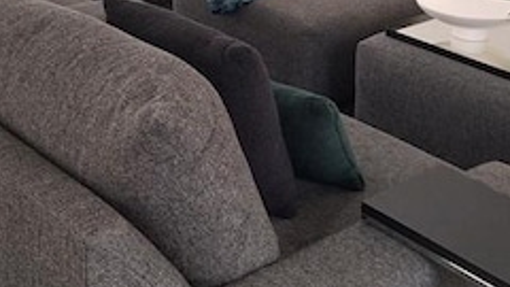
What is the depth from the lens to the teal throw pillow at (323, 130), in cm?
187.2
